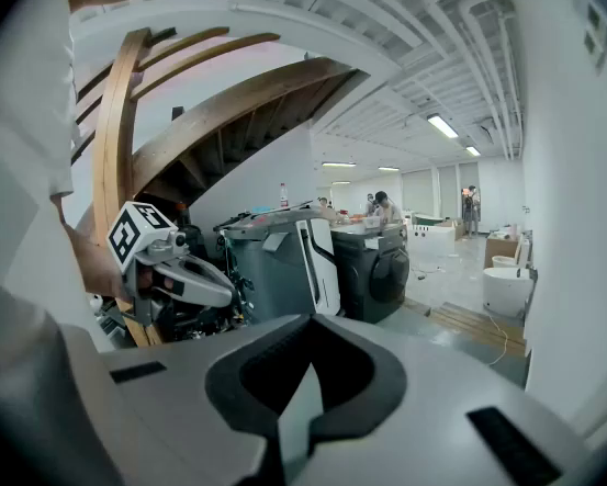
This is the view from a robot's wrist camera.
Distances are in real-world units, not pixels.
Please determine how far apart the spot at pixel (x=299, y=308) and the spot at pixel (x=460, y=320) are. Tell me briefly.
Answer:
About 1.69 meters.
please estimate depth for the spot at pixel (x=299, y=308)
Tell me briefly.
Answer:
Roughly 1.03 meters from the viewpoint.
Give the 3D distance separating the spot at pixel (x=277, y=145) and the spot at pixel (x=278, y=100). Tell me briefly.
Answer:
It's about 1.16 meters.
How far off is the spot at pixel (x=425, y=313) from the spot at pixel (x=371, y=93)? Tell me briefly.
Answer:
It's about 2.46 meters.
From this vantage point, how far off is the spot at pixel (x=278, y=100)? Tell me briefly.
Answer:
The depth is 1.00 meters.
Compute the depth of the spot at pixel (x=277, y=145) in camera coordinates. Tell me briefly.
Answer:
Roughly 2.10 meters from the viewpoint.
